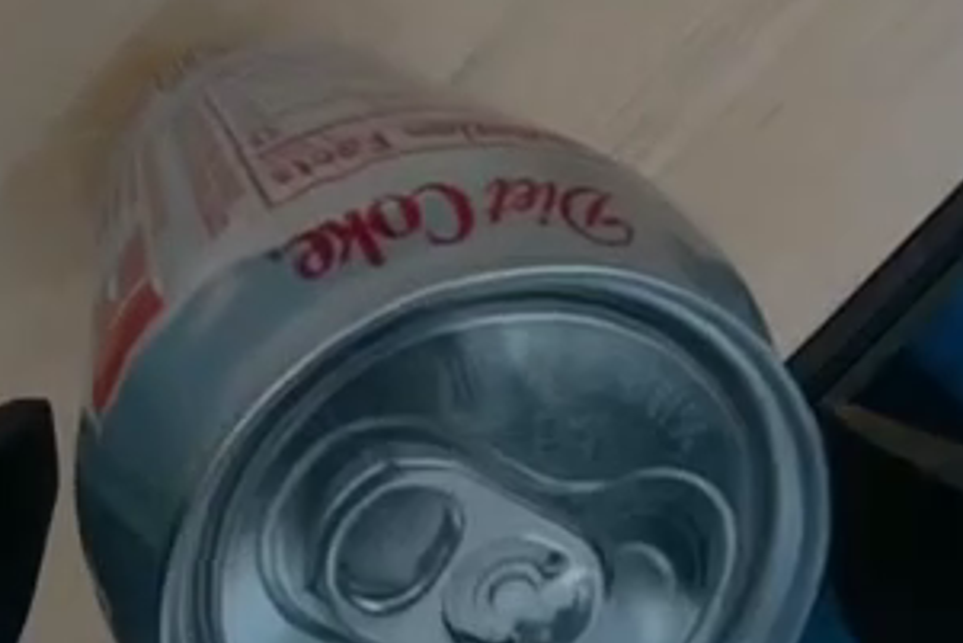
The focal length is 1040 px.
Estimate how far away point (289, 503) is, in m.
0.077
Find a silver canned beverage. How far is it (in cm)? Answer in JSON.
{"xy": [452, 459], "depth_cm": 7.8}
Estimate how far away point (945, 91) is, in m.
0.226
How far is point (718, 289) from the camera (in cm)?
8.2
